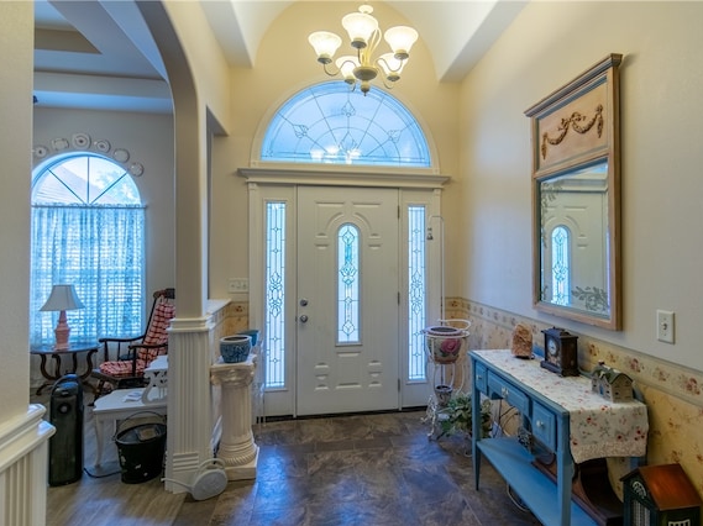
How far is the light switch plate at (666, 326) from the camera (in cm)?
152.1
